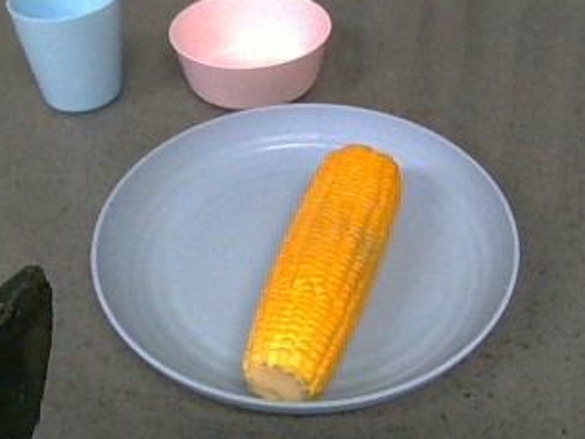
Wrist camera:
1. Which side of the image centre is crowded by the cup, right or left?
left
2. If this photo were mirrored by mistake, on which side of the cup would the corn appear, left or right?
left
3. Which would need a smaller patch of clear table to be put down, the plate at (192, 227) or the cup?
the cup
